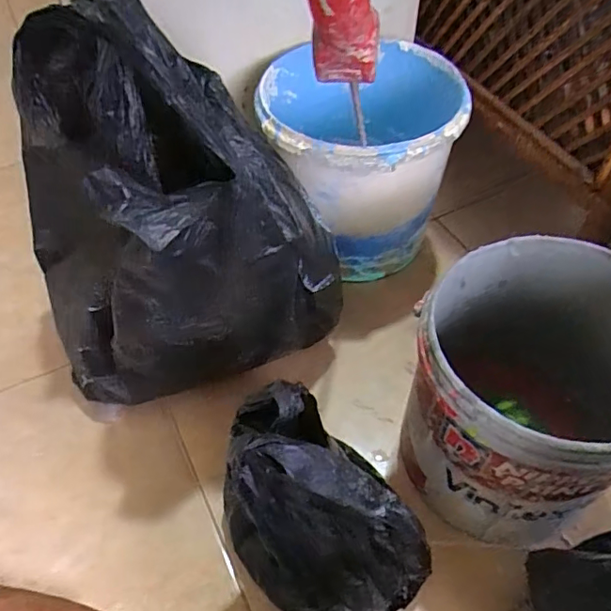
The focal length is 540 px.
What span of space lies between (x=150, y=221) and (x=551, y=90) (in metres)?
0.414

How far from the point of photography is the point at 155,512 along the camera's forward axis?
18.68 inches

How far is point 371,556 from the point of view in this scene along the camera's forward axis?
392mm

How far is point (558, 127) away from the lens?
525 mm

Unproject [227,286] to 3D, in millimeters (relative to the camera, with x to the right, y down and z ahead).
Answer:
(-60, -15, 410)

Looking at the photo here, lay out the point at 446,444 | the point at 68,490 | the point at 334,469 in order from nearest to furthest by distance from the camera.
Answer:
the point at 334,469, the point at 446,444, the point at 68,490

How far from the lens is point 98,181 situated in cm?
33.3

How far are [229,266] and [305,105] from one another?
0.318 meters

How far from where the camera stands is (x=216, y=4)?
22.34 inches

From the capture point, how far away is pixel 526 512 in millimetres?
386

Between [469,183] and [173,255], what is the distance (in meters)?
0.448

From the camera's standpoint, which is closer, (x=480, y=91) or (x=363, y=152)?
(x=363, y=152)

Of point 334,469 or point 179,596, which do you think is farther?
point 179,596

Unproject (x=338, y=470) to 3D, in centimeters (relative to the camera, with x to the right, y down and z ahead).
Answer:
(2.1, 10.4, 33.8)

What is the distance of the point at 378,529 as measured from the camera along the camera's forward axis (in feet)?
1.263

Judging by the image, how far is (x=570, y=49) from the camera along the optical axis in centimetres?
49.1

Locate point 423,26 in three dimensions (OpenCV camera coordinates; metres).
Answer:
(0.141, -0.332, 0.640)

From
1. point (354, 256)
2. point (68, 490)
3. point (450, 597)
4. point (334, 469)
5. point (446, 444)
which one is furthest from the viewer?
point (354, 256)

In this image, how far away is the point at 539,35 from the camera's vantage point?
0.515 m

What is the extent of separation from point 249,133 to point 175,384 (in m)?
0.244

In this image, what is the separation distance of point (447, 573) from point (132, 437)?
1.016 ft

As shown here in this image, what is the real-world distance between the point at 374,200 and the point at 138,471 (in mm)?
342
